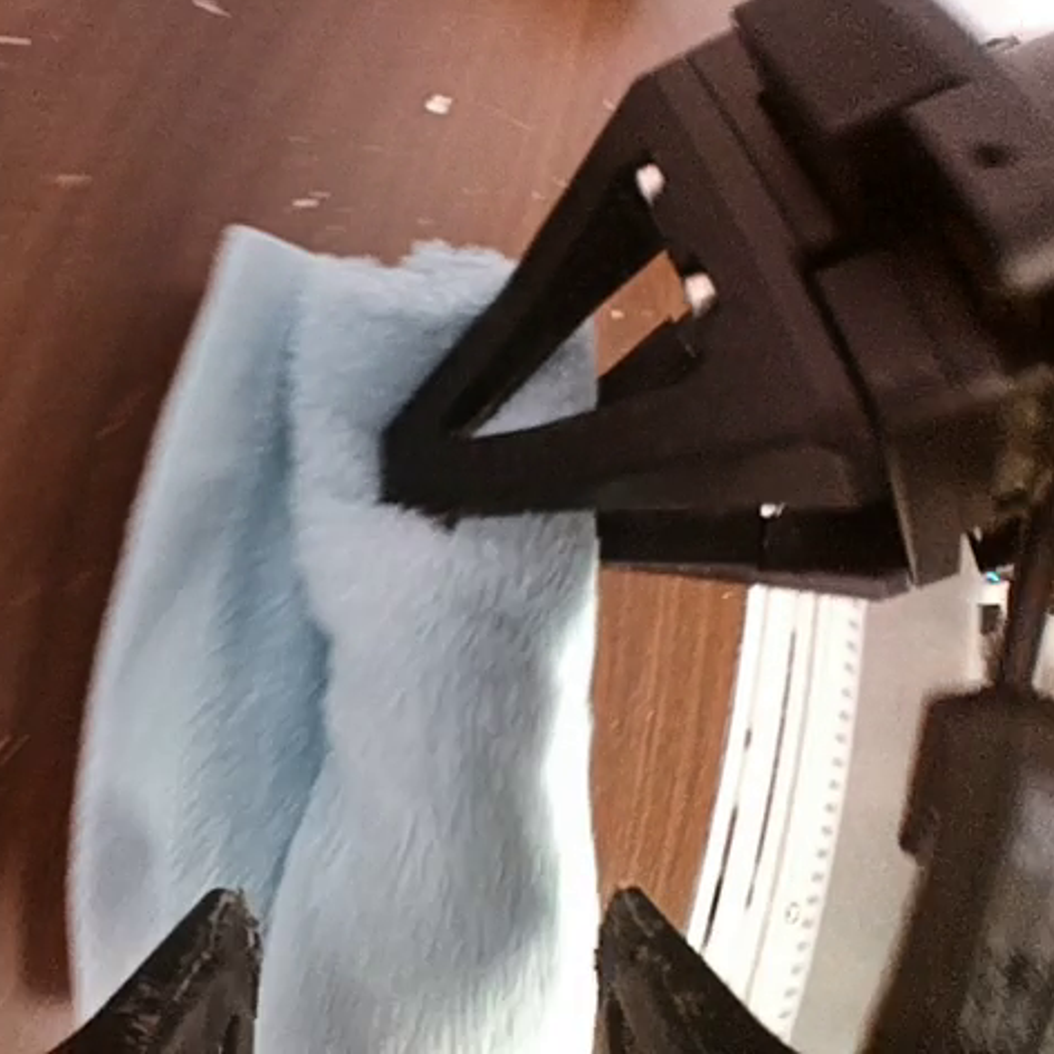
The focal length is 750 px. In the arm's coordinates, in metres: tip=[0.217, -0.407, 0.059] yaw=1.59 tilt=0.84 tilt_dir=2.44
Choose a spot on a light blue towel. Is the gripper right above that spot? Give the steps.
Light blue towel: pixel (340, 724)
Where the gripper would land: (343, 892)
Offset right in the image: about 0.003 m
Offset up in the image: about 0.027 m
Image right, in the arm's axes = (cos(yaw), sin(yaw)) = (cos(1.59), sin(1.59)) = (-0.019, 1.000)
Image up, in the arm's axes = (-sin(yaw), cos(yaw)) = (-1.000, -0.019)
Move = offset right * image right + offset up * image up = 0.003 * (-0.019, 1.000) + 0.027 * (-1.000, -0.019) = (-0.027, 0.002) m
Target = tip + move = (0.217, -0.407) + (-0.027, 0.002) = (0.190, -0.405) m
Length of the move = sqrt((-0.027)^2 + 0.002^2) = 0.027 m
Lined up (within 0.02 m)? 0.027 >= 0.02, so no
